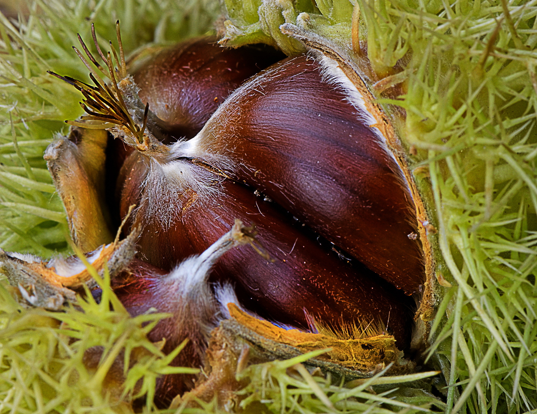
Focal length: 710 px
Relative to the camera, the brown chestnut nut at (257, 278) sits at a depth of 0.06 meters.
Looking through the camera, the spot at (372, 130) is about 0.06 meters away.
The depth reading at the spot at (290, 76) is 0.06 meters.
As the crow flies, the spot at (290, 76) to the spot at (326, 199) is 0.01 meters.
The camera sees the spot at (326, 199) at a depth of 0.06 meters.
